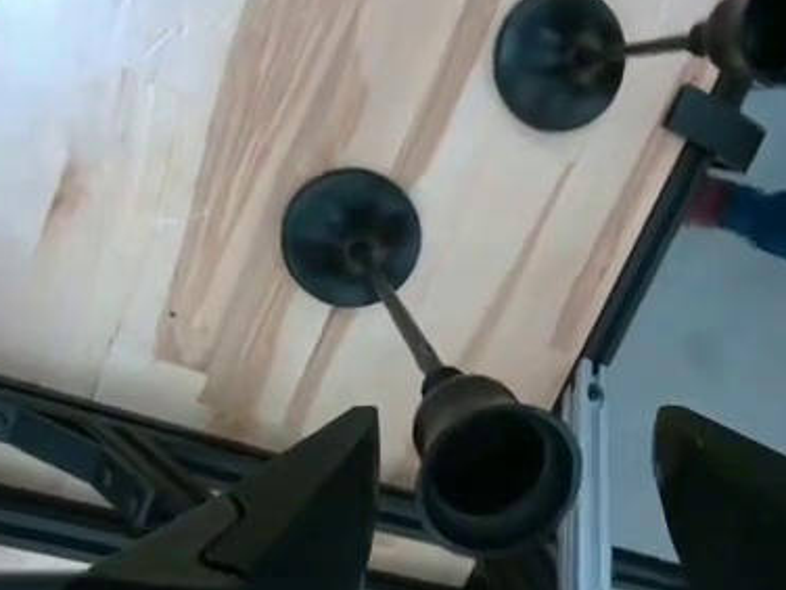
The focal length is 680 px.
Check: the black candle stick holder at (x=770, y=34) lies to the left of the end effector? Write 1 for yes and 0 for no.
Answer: 0
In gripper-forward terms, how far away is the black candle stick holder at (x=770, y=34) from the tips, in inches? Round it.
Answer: 5 in
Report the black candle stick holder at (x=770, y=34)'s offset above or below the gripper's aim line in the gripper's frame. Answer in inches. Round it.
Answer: 3 in up
